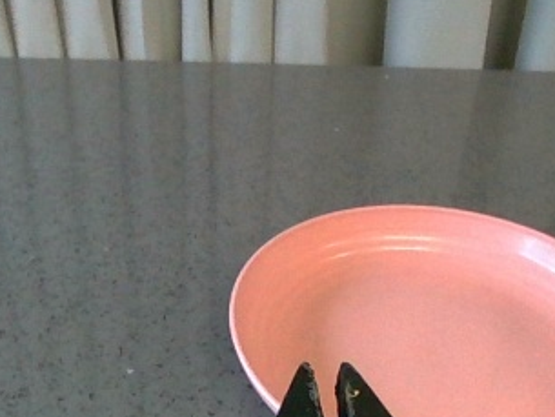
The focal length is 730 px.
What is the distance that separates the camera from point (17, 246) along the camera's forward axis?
0.407 m

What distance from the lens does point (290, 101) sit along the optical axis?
618mm

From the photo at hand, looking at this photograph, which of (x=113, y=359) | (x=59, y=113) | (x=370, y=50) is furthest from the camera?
(x=370, y=50)

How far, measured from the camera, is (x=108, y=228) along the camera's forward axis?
427 millimetres

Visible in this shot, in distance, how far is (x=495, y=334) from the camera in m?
0.350

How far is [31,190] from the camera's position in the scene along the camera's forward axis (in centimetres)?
46.3

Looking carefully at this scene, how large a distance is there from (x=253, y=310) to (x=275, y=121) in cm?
27.3

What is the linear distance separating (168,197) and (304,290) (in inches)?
5.42

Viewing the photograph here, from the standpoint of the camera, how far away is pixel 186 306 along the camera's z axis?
1.198ft

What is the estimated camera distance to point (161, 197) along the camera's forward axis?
0.464m

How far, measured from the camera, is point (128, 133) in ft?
1.793

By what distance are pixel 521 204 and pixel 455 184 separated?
0.045m

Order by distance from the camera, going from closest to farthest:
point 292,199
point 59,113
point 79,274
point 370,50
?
point 79,274 → point 292,199 → point 59,113 → point 370,50

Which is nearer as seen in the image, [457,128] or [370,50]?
[457,128]

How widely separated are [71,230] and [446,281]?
21.5cm

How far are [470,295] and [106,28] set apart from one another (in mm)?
453

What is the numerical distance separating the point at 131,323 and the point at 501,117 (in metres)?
0.383

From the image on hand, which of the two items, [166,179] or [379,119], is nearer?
[166,179]

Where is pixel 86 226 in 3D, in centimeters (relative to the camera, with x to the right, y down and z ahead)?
(-11.4, 1.1, 42.8)

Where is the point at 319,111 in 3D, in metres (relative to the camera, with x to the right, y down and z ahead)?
(0.034, -0.079, 0.602)

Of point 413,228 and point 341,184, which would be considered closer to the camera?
point 413,228

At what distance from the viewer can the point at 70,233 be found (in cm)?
42.1

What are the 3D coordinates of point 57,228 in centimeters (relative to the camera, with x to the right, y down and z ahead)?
(-13.0, 1.2, 42.5)
